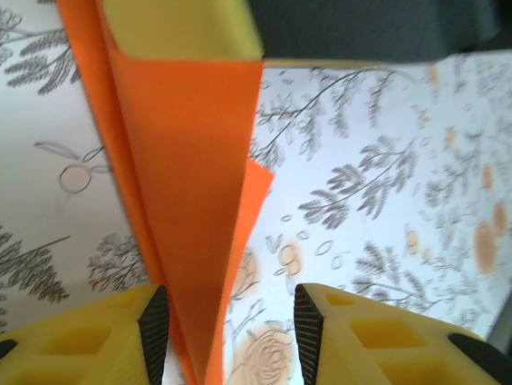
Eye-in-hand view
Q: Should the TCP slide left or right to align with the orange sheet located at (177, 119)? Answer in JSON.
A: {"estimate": "left"}
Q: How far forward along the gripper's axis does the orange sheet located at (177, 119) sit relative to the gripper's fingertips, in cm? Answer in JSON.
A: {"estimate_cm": 1.8}
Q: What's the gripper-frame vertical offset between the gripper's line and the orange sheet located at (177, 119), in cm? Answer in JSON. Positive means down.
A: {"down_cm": -4.4}
